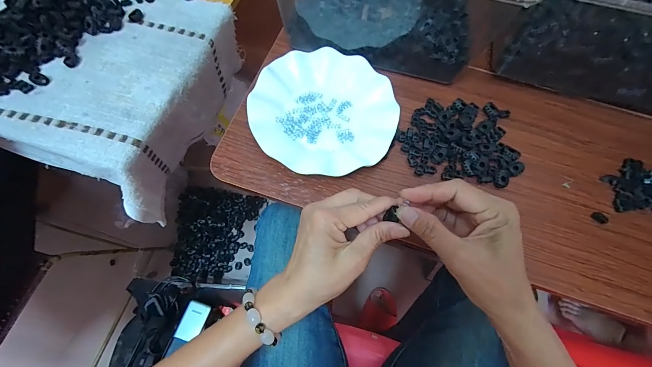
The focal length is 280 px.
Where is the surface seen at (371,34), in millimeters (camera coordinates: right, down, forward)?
(65, -211, 401)

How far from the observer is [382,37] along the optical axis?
39.3 centimetres

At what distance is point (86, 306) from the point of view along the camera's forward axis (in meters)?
0.73

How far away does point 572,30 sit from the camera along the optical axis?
1.167 ft

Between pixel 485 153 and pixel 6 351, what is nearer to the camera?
pixel 485 153

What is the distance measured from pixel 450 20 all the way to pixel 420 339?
47.9 cm

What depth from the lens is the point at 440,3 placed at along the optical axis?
0.43 meters

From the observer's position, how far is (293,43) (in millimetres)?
407

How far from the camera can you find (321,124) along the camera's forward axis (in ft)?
1.21

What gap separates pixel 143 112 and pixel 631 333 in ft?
3.29

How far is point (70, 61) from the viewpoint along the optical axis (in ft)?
1.36

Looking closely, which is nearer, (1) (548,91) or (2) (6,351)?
(1) (548,91)

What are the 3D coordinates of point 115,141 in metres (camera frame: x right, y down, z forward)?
(-0.281, -0.056, 0.379)

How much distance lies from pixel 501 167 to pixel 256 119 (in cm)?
31.0

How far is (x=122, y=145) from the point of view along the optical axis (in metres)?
0.38

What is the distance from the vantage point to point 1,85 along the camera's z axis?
39.1 cm

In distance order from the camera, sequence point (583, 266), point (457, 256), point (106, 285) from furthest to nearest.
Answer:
point (106, 285)
point (583, 266)
point (457, 256)

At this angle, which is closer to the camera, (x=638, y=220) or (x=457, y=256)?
(x=457, y=256)

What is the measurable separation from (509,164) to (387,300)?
51.5 centimetres

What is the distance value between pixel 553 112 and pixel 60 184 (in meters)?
1.14

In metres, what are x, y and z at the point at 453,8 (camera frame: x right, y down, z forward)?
(0.193, -0.265, 0.430)

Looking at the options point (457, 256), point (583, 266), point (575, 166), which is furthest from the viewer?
point (575, 166)

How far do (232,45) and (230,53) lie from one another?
1.4 centimetres
